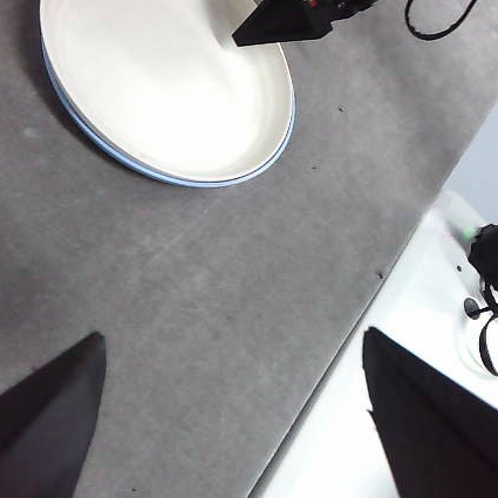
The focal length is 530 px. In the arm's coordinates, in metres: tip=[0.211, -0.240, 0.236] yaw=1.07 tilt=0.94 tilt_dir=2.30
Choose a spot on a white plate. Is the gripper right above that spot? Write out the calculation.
White plate: pixel (158, 53)
Where the gripper would land: (76, 443)
Offset right in the image ≈ 0.020 m
Offset up in the image ≈ 0.284 m
Image right, in the arm's axes = (cos(yaw), sin(yaw)) = (cos(1.07), sin(1.07)) = (0.480, 0.877)
Image up, in the arm's axes = (-sin(yaw), cos(yaw)) = (-0.877, 0.480)
Move = offset right × image right + offset up × image up = 0.020 × (0.480, 0.877) + 0.284 × (-0.877, 0.480) = (-0.239, 0.154) m
New position = tip + move = (0.211, -0.240) + (-0.239, 0.154) = (-0.028, -0.086) m
Distance to move = √((-0.239)² + 0.154²) = 0.284 m
Lined up (within 0.02 m)? 0.284 ≥ 0.02, so no
